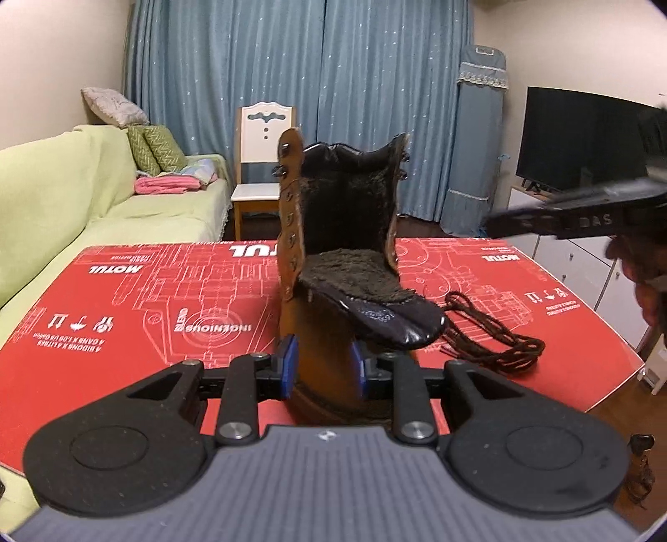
Q1. What is the distance between the camera and the point at (494, 344)? Round it.
A1. By my estimate, the point at (494, 344) is 30 cm from the camera.

Q2. What distance separates the point at (420, 130) from the camera? Round it.
A2. The depth of the point at (420, 130) is 246 cm.

Q3. The point at (133, 45) and the point at (420, 130): distance? Round it.
A3. Between the point at (133, 45) and the point at (420, 130), the distance is 251 cm.

